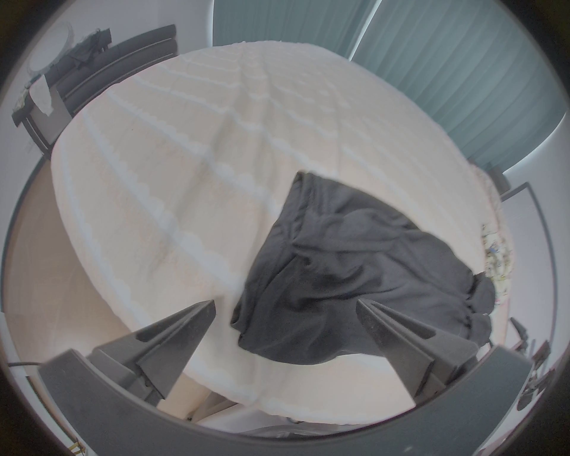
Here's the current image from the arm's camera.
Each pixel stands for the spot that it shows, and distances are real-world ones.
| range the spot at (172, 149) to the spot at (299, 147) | 158 mm |
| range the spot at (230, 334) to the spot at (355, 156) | 267 mm |
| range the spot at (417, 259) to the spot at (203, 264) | 243 mm |
